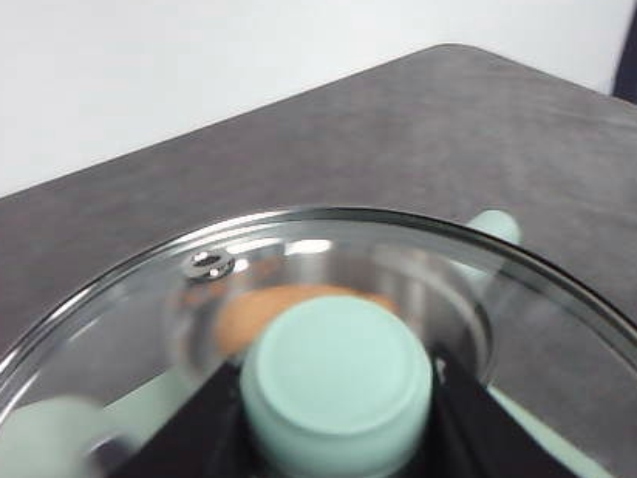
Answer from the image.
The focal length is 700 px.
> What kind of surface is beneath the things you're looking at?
It's a flat, dark grey surface that looks like a tabletop.
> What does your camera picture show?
It shows a close-up of a glass lid with a mint-green knob, with something orange visible through the glass, above a dark grey surface.
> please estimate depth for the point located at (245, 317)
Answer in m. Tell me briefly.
0.184 meters, roughly.
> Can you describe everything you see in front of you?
I see a clear glass lid with a metal rim, a small metal steam vent and a mint-green knob, close to my camera. Through the glass there's a metal ring around the knob's base area and something blurry and orange, along with some mint-green parts. Behind it is a dark grey surface, with a white area beyond its edge.
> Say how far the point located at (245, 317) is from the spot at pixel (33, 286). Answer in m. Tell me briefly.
It's about 0.417 meters.
